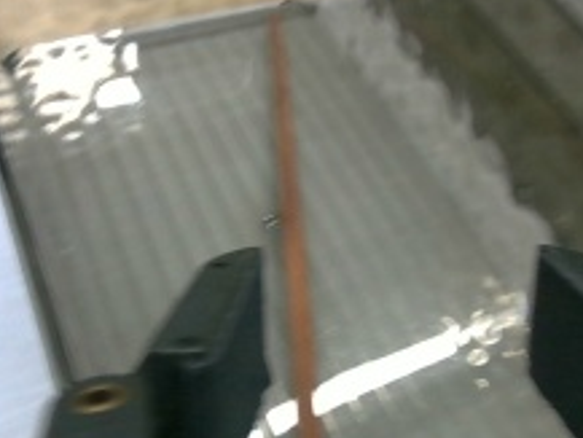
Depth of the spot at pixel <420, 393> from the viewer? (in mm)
192 mm
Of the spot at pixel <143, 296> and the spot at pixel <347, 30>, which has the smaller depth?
The spot at pixel <143, 296>
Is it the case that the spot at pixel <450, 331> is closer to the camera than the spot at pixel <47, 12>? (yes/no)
Yes
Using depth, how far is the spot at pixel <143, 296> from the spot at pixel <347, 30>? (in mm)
159 mm
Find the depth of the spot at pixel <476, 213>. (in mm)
226 mm
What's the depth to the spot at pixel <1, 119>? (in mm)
251 mm
